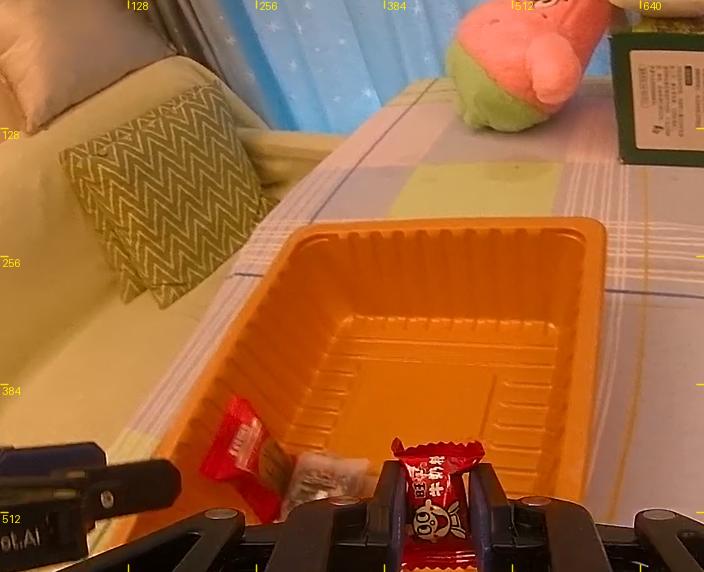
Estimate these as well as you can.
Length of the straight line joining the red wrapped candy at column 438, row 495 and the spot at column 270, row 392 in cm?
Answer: 23.2 centimetres
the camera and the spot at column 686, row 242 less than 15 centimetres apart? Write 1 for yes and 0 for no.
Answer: 0
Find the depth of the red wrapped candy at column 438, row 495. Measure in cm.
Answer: 12.6 centimetres
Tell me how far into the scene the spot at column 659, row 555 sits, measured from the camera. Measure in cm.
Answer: 6.6 centimetres
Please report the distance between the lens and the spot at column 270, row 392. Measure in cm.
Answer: 34.6 centimetres
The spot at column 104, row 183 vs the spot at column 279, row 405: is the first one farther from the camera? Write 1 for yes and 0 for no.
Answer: 1
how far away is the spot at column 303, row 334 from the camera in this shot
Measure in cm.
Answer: 38.2 centimetres
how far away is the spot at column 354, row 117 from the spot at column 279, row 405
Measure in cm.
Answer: 107.8 centimetres
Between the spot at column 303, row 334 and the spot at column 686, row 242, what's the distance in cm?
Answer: 28.3 centimetres
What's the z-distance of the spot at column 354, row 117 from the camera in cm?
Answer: 131.5 centimetres
